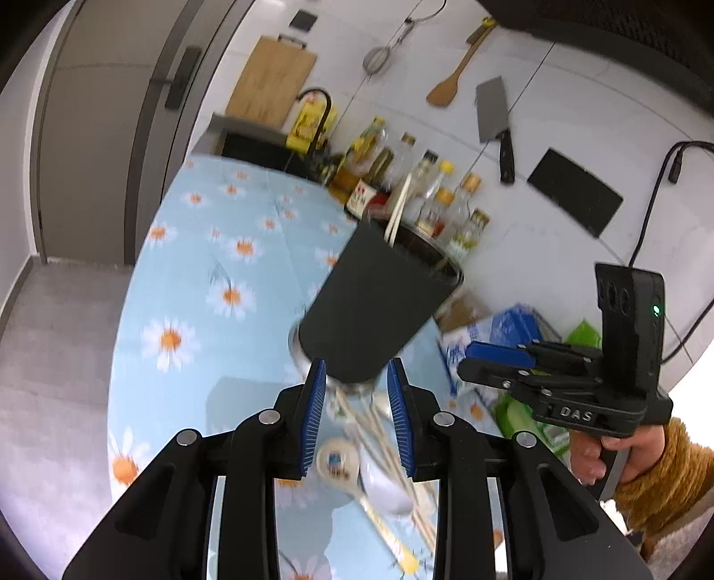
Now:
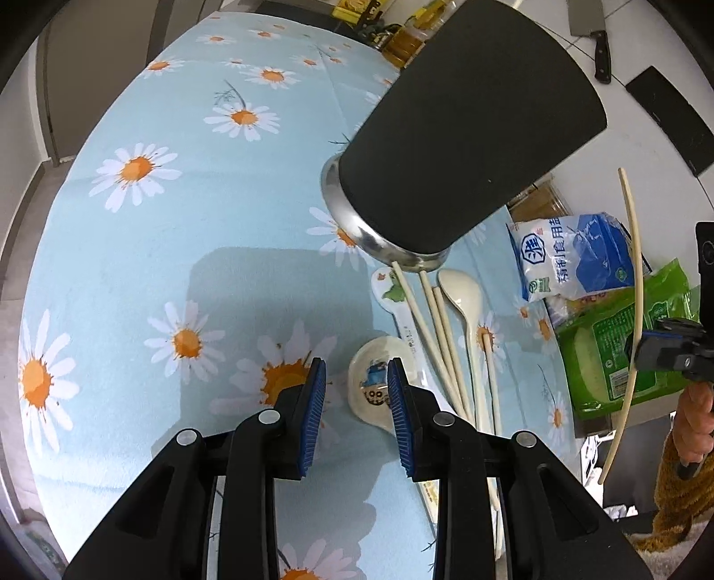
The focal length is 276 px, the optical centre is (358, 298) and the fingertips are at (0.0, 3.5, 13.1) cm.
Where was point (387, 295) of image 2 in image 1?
[337, 416]
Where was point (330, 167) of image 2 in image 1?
[294, 331]
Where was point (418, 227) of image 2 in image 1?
[358, 363]
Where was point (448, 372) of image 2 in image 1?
[387, 464]
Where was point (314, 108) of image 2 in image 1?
[278, 280]
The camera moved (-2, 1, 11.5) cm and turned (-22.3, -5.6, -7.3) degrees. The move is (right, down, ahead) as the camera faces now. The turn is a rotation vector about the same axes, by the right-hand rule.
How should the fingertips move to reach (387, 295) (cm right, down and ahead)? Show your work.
Same point in image 1: (337, 416)
Lens distortion: too large to triangulate
Depth ≈ 16.6 cm
Right of the camera = (x - centre x) * depth / focal length = (387 - 358) * 16.6 / 276 = 1.7 cm
Down from the camera = (y - centre y) * depth / focal length = (295 - 298) * 16.6 / 276 = -0.2 cm
Offset = (right, down, depth) - fingertips = (1.7, -0.2, 16.6) - (0.0, 3.5, 13.1) = (1.7, -3.7, 3.5) cm
Would the fingertips close on that exact spot? no
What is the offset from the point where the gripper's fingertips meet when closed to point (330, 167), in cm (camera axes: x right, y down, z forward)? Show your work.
Same point in image 1: (294, 331)
Lens distortion: too large to triangulate
Depth ≈ 18.7 cm
Right of the camera ≈ -2.1 cm
Down from the camera ≈ -9.7 cm
Offset = (right, down, depth) - fingertips = (-2.1, -9.7, 18.7) - (0.0, 3.5, 13.1) = (-2.1, -13.2, 5.6) cm
Would the fingertips close on that exact spot? no
